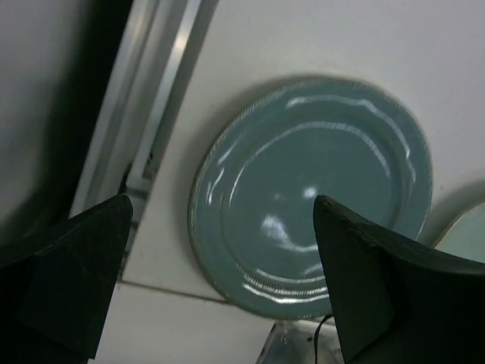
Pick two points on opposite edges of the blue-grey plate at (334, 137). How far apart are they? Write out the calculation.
Actual span ≈ 22.2 cm
Edges: (209, 280), (403, 108)
Span in the image = sqrt((403 - 209)^2 + (280 - 108)^2) = 259 px
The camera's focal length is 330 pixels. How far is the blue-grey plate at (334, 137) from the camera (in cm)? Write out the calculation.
Distance = focal length * actual span / span in the image = 330 * 22.2 / 259 = 28.3 cm
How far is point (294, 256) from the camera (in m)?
0.307
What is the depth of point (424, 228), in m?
0.328
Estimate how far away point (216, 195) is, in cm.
26.9
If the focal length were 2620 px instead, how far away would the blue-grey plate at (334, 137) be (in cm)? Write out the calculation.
Distance = focal length * actual span / span in the image = 2620 * 22.2 / 259 = 224.6 cm
